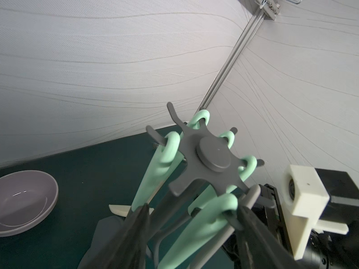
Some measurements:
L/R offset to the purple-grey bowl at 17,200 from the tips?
left by 36.9cm

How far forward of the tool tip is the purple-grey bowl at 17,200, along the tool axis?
15.8cm

